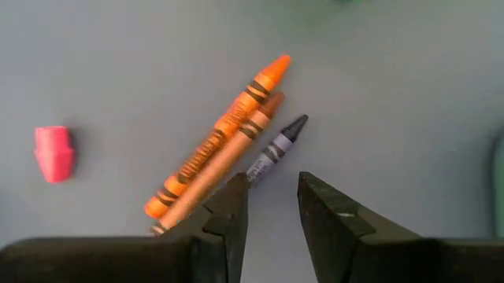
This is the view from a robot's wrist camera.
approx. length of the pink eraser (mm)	26
